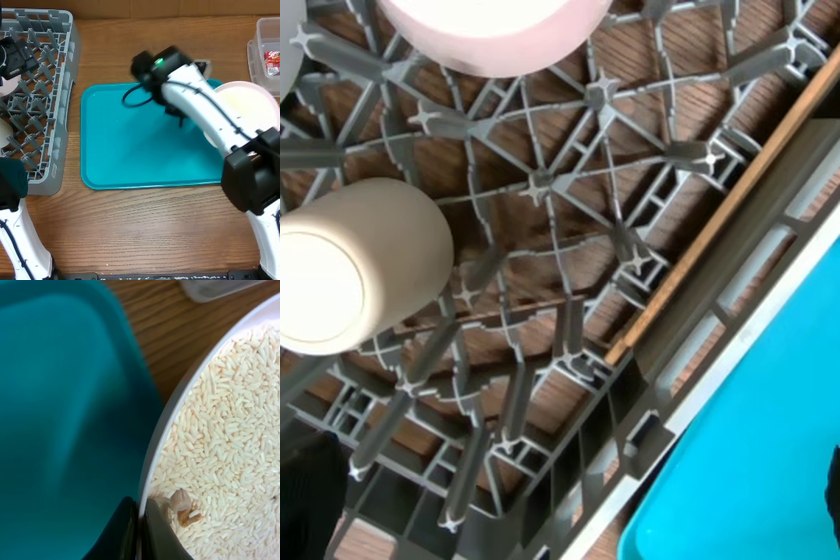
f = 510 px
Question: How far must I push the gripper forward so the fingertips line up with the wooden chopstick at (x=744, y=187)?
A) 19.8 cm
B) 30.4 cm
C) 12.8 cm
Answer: A

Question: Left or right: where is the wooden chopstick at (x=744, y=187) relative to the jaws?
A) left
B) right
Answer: B

